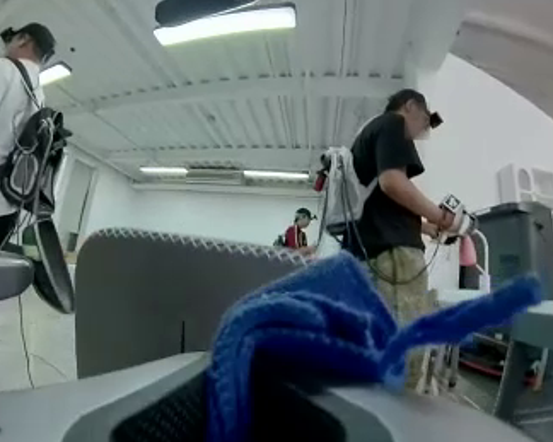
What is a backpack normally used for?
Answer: It is normally used for carrying things on one's back.
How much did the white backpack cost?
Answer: The photo can't tell me what the backpack cost.
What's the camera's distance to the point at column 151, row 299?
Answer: 24.3 cm
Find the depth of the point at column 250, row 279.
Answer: 23.1 cm
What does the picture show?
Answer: It shows a white-walled room where people in caps stand around, with a blue cloth and gripper parts close to the camera.
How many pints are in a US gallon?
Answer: Eight pints
